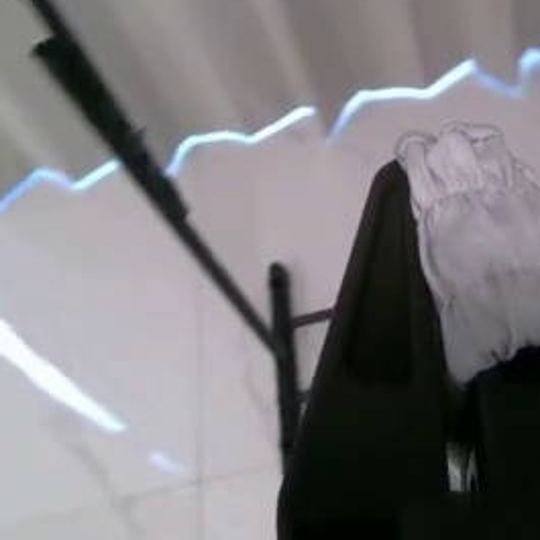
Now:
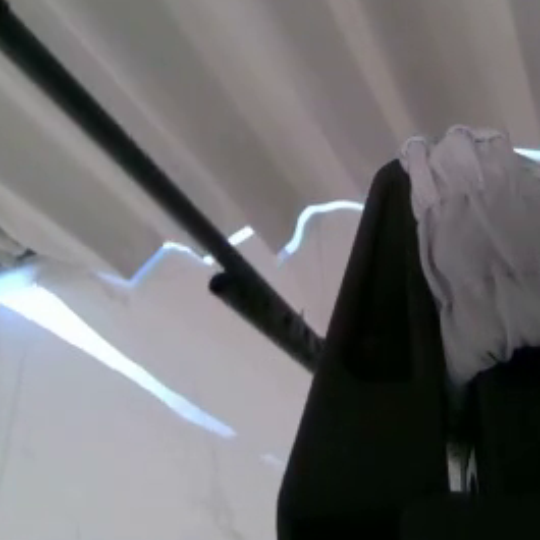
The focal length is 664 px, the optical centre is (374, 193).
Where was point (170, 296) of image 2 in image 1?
[35, 225]
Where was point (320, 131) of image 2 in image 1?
[203, 45]
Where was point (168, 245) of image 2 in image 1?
[39, 172]
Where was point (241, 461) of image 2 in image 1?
[97, 379]
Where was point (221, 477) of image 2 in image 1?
[73, 396]
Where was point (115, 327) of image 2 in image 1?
out of view
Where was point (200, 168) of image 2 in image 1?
hidden
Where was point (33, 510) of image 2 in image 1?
out of view
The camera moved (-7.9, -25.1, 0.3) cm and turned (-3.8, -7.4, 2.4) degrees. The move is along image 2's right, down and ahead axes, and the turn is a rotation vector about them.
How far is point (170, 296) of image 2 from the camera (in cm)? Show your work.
Same point in image 1: (35, 225)
Lens distortion: small
Without the rotation = (35, 225) rotated by (3.8, 7.4, -2.4) degrees = (138, 192)
Parallax in y = 192 - 296 = -104 px
Pixels from centre = 192 - 193 = -1 px
Depth = (focal length * move down - pixels from centre * move ahead) / parallax = (664 * (-25.1) - (-1) * 0.3) / (-104) = (-16666.4 - (-0.3)) / (-104) = -16666.1 / (-104) = 160.3 cm
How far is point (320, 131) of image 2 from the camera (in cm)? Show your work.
Same point in image 1: (203, 45)
Lens distortion: small
Without the rotation = (203, 45) rotated by (3.8, 7.4, -2.4) degrees = (283, 8)
Parallax in y = 8 - 131 = -123 px
Pixels from centre = 8 - 193 = -185 px
Depth = (focal length * move down - pixels from centre * move ahead) / parallax = (664 * (-25.1) - (-185) * 0.3) / (-123) = (-16666.4 - (-55.5)) / (-123) = -16610.9 / (-123) = 135.0 cm
